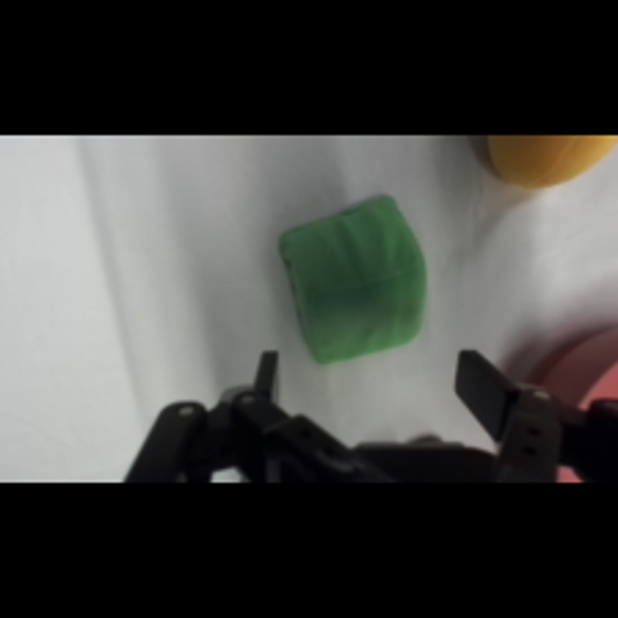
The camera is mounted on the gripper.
<question>Let me know the depth of the yellow ball located at <553, 155>.
A: 17.9 centimeters
B: 8.2 centimeters
C: 26.4 centimeters
D: 12.1 centimeters</question>
<answer>A: 17.9 centimeters</answer>
<question>Can you tell how far the green triangle located at <354, 277> is from the camera?
A: 19.7 centimeters
B: 31.8 centimeters</question>
<answer>A: 19.7 centimeters</answer>
<question>Seen from the camera, which is farther off, the pink bowl located at <597, 387> or pixel <453, 246>?
A: pixel <453, 246>
B: the pink bowl located at <597, 387></question>
<answer>A: pixel <453, 246></answer>
